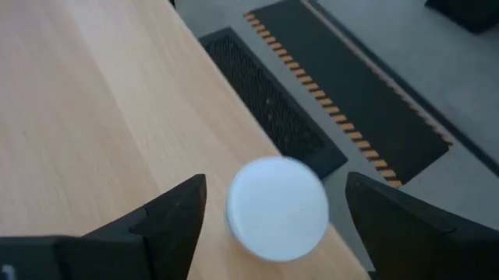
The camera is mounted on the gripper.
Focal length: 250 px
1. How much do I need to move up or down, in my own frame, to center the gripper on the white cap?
Down: 0.7 cm.
